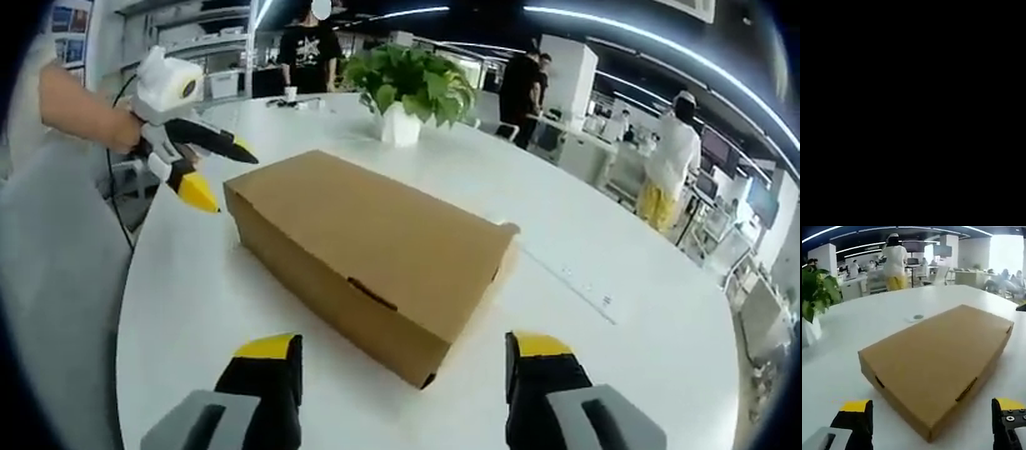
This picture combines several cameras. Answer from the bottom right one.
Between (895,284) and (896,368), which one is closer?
(896,368)

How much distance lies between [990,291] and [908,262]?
2619mm

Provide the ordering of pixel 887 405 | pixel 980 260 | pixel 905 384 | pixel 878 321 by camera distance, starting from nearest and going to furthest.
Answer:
pixel 905 384 < pixel 887 405 < pixel 878 321 < pixel 980 260

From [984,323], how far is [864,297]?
0.906 m

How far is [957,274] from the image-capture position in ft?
12.574

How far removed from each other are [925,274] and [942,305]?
4.283 metres

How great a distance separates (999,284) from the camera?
3093 mm

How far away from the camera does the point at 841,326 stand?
50.4 cm

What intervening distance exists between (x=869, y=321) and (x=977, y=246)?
6.124m

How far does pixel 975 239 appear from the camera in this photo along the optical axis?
4123 mm

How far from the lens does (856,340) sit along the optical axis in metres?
0.396

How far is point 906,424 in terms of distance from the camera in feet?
0.568

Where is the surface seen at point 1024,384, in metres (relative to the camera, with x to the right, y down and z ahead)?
(0.232, 0.100, 0.192)

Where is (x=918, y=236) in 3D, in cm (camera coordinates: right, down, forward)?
(-0.7, -489.9, 492.3)

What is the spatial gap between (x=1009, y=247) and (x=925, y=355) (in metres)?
5.616

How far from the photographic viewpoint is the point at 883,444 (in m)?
0.144

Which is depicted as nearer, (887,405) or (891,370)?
(891,370)

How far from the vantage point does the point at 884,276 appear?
2.644 m

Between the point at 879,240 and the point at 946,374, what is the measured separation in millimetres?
6666

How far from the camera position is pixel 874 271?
2672mm

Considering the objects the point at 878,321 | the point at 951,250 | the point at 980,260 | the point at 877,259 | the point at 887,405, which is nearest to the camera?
the point at 887,405

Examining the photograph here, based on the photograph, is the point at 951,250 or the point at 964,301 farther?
the point at 951,250

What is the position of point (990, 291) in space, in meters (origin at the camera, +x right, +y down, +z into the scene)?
(2.368, -1.514, 3.431)
